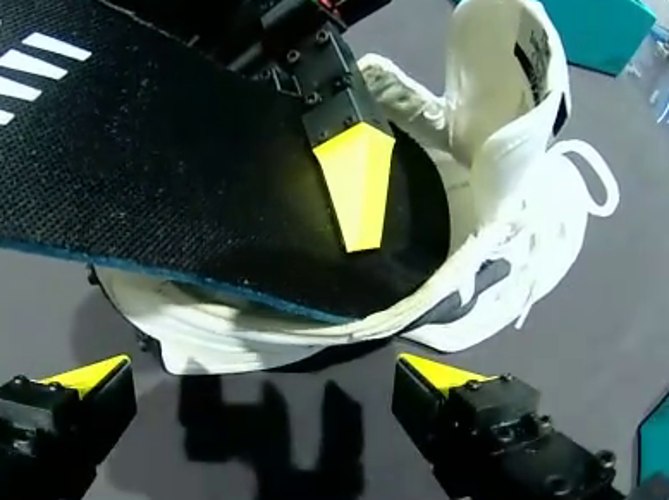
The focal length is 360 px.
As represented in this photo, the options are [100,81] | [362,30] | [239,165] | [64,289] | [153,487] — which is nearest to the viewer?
[100,81]

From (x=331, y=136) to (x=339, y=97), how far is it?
0.043 feet

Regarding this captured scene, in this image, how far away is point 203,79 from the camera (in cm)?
7.9

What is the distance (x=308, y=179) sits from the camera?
4.15 inches

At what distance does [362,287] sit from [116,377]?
0.08 m

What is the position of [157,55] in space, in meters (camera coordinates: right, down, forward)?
(-0.039, -0.045, 0.068)

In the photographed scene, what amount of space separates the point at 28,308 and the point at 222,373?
0.442ft

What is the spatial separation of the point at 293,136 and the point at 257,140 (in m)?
0.02

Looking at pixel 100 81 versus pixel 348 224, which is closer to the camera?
pixel 100 81

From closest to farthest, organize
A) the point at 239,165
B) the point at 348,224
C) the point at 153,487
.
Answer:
1. the point at 239,165
2. the point at 348,224
3. the point at 153,487

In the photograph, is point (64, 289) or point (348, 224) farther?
point (64, 289)

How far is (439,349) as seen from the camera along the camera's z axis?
0.20 metres

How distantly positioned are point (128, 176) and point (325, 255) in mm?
58

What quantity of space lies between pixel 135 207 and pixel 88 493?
19.3cm

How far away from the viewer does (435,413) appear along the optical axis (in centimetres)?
8.9

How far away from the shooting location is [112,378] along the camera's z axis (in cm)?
8.3

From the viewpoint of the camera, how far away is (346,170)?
0.358ft

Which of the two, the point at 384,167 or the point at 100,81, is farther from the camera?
the point at 384,167

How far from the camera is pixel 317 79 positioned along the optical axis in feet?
0.38

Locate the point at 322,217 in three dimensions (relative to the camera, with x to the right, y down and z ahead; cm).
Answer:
(-0.3, -1.0, 10.6)

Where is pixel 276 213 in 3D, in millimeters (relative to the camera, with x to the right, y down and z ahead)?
(-15, -9, 91)

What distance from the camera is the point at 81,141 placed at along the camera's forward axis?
53 mm

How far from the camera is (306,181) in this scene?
0.10 m
